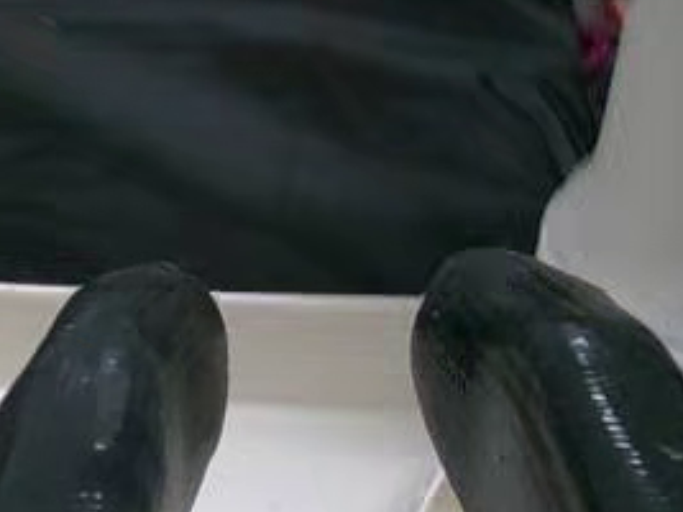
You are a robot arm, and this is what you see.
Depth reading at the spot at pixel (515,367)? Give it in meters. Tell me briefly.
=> Somewhere near 0.08 m.
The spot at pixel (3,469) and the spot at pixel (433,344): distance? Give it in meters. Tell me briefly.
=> Straight line: 0.04 m.
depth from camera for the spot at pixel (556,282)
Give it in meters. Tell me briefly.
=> 0.08 m.
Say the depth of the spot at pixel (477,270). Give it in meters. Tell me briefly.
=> I'd say 0.09 m.
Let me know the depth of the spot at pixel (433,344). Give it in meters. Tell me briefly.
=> Looks like 0.10 m.
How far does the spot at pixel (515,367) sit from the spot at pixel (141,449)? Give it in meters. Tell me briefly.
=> It's about 0.03 m.
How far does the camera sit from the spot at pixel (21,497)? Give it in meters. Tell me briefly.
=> Around 0.06 m.
